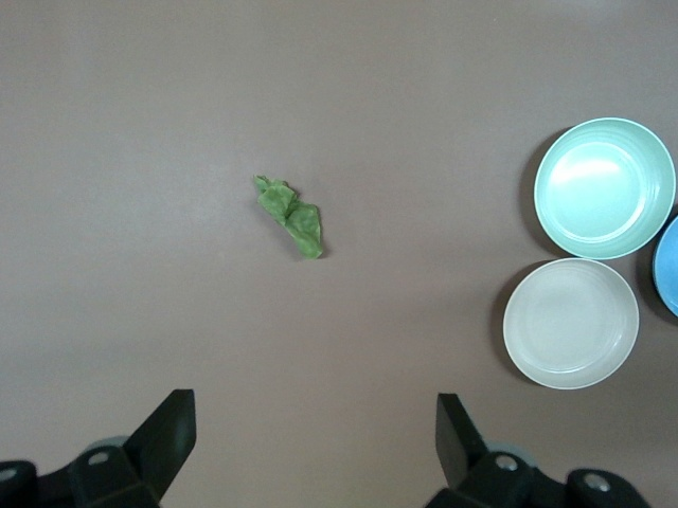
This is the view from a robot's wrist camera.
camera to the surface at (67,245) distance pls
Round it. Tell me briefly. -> Maybe 61 centimeters.
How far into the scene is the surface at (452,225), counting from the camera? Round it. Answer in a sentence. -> It's roughly 61 centimeters from the lens.
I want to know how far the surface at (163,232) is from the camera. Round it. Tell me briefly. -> Approximately 61 centimeters.
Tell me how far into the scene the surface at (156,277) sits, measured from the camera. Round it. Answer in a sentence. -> It's roughly 62 centimeters from the lens.
